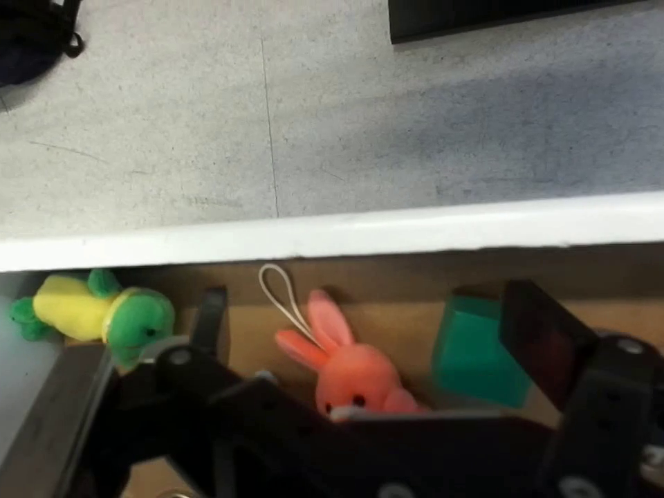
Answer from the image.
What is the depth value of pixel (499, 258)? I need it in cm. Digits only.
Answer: 20.5
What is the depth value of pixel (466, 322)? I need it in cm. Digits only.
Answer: 18.2
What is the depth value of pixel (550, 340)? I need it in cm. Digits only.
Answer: 12.9
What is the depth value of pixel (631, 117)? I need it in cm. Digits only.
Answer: 62.9
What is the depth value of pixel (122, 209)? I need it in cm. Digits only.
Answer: 79.9
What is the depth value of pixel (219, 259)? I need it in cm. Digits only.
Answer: 15.8
